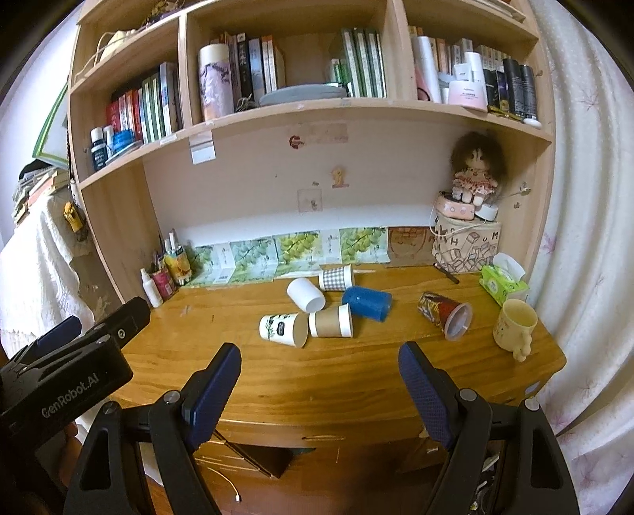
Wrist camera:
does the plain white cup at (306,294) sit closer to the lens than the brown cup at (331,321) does nope
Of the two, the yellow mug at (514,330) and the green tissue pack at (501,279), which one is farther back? the green tissue pack
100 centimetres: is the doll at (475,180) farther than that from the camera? nope
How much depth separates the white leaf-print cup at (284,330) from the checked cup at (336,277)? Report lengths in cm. 14.7 centimetres
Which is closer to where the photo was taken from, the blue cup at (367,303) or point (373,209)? the blue cup at (367,303)
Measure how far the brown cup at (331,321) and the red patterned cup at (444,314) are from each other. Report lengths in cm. 22.7 centimetres
